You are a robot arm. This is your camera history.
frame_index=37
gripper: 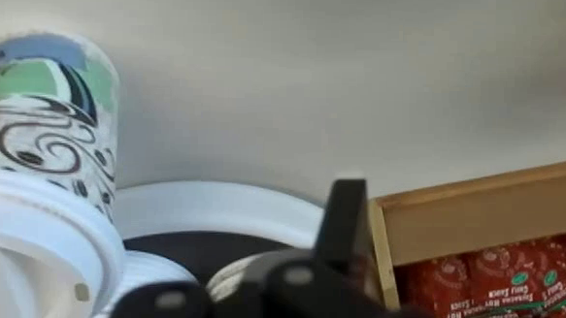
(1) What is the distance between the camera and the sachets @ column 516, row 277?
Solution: 373mm
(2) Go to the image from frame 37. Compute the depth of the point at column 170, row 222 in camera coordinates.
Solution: 384mm
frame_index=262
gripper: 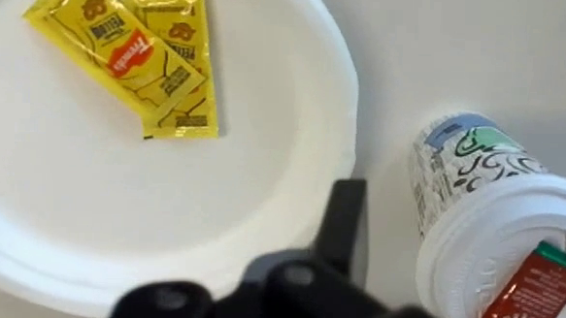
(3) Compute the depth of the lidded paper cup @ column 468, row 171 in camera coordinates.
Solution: 318mm
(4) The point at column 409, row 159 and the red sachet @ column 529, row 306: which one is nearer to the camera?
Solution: The red sachet @ column 529, row 306
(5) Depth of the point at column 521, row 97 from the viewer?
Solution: 392mm
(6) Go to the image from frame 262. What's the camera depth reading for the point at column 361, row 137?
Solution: 398mm
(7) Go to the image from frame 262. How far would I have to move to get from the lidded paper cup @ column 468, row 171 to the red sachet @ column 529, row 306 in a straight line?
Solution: 66mm
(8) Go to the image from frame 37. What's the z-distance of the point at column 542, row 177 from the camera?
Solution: 409mm
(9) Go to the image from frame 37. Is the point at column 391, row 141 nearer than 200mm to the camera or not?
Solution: Nope
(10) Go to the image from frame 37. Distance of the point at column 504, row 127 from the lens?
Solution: 390mm
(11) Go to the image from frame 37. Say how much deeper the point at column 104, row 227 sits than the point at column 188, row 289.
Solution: 155mm
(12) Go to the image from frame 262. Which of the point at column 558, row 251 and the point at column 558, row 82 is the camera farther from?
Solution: The point at column 558, row 82
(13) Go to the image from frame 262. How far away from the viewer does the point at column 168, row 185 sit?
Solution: 405mm
